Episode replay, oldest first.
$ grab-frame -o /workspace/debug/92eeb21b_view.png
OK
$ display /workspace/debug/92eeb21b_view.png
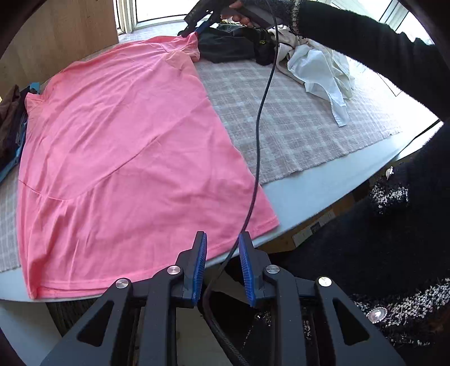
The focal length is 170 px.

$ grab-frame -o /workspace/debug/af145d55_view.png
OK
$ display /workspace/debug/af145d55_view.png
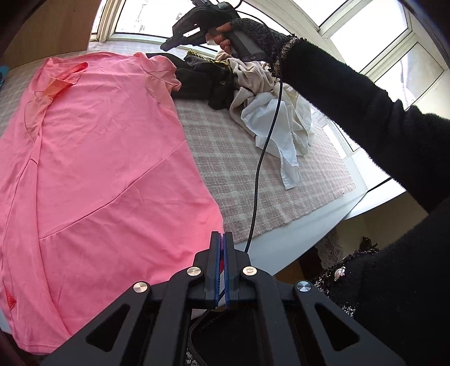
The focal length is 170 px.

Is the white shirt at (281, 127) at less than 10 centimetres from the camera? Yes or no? No
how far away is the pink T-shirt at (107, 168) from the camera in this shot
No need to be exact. 18 centimetres
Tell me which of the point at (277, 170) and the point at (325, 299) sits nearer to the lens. The point at (325, 299)
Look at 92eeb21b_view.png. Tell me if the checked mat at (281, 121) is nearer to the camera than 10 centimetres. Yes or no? No
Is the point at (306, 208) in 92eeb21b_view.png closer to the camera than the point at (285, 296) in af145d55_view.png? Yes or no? No
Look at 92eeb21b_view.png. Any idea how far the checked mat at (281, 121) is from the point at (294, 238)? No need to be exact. 57 centimetres
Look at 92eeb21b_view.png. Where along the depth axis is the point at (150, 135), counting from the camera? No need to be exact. 23 centimetres
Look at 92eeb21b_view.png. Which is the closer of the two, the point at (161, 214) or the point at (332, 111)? The point at (161, 214)
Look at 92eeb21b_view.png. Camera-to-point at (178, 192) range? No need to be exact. 21 centimetres
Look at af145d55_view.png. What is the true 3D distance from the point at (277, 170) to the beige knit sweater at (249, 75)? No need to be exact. 22 centimetres
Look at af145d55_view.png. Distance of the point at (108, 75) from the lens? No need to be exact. 24 centimetres
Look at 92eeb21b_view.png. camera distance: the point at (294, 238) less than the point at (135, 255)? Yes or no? No
